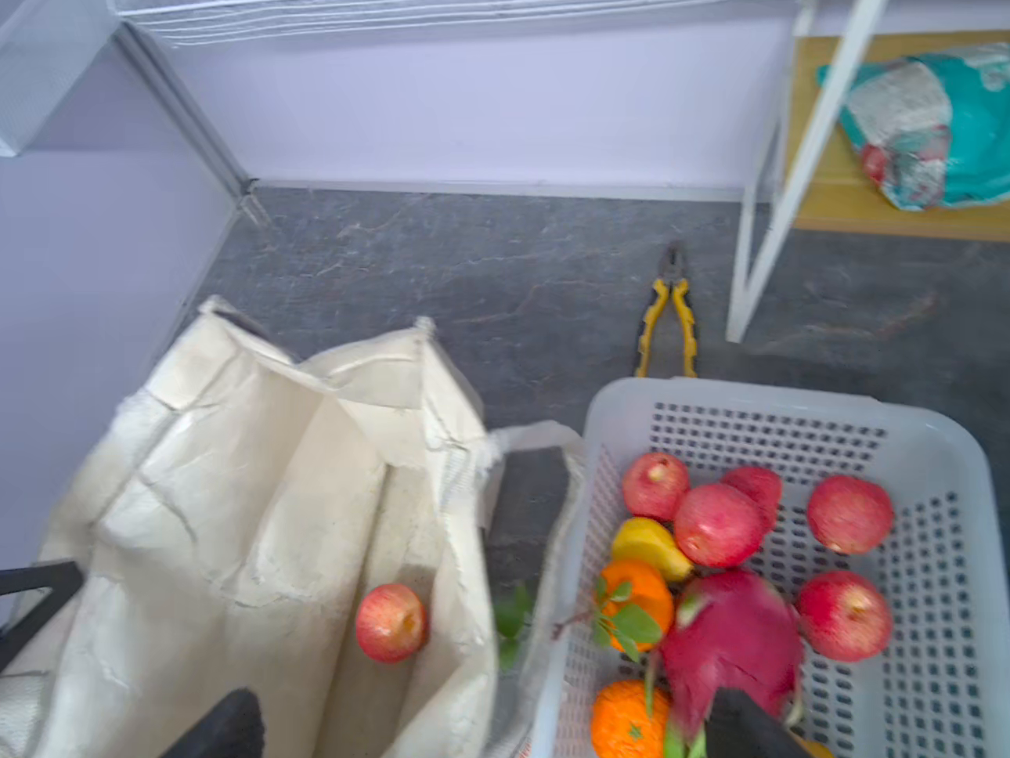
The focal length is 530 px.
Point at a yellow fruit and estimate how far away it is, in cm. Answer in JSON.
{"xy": [644, 542], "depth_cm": 41.9}
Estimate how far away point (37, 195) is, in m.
0.61
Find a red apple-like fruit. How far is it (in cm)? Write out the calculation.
Position in the image: (389, 620)
Edge pixels: (356, 623), (427, 623)
Apparent size = 427 - 356 = 71 px
Physical size ≈ 5.9 cm
Depth = focal length · physical size / apparent size = 530 · 5.9 / 71 = 44.0 cm
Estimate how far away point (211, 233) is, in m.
0.83
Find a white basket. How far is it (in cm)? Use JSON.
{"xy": [916, 715], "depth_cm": 34.9}
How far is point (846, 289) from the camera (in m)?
0.54
